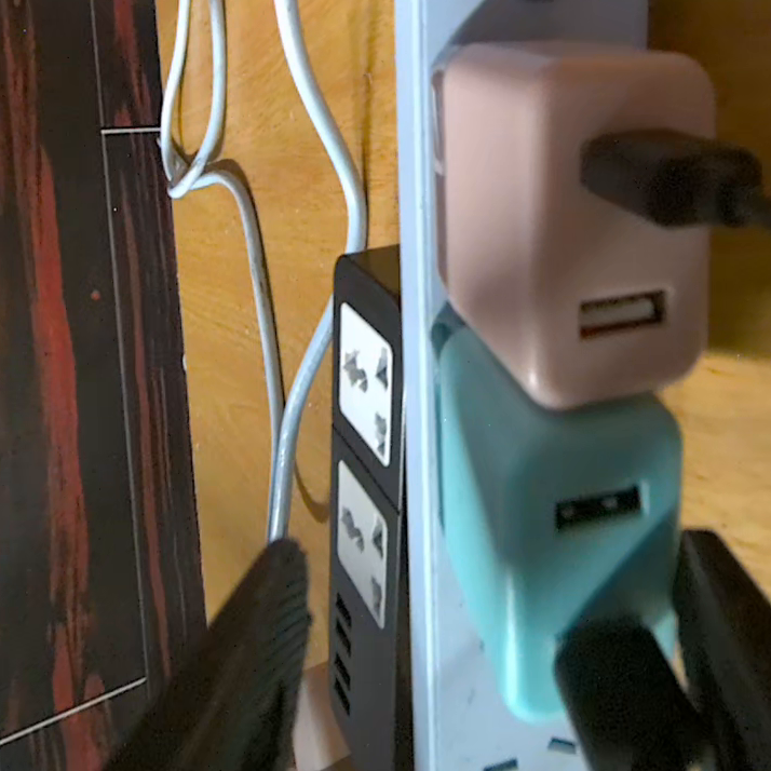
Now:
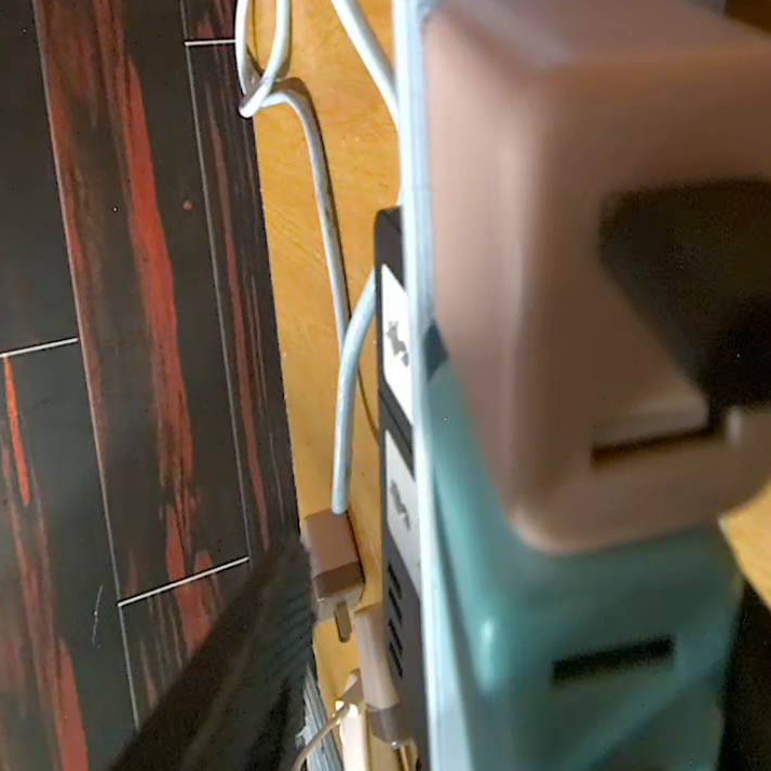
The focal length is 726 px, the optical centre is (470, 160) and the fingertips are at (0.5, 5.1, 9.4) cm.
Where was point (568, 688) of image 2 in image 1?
[565, 534]
